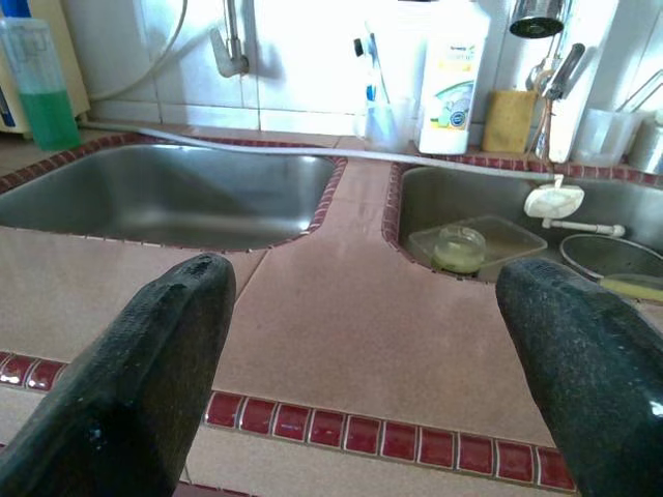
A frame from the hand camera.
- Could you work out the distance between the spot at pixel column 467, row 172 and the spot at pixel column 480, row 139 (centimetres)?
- 9.1 cm
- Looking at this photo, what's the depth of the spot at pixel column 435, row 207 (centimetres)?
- 63.4 cm
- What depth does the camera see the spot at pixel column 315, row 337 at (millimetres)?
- 279 mm
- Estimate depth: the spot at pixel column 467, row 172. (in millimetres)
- 602 mm
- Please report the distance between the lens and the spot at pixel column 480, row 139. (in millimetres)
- 657 mm
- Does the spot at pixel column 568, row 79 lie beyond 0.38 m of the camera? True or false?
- True
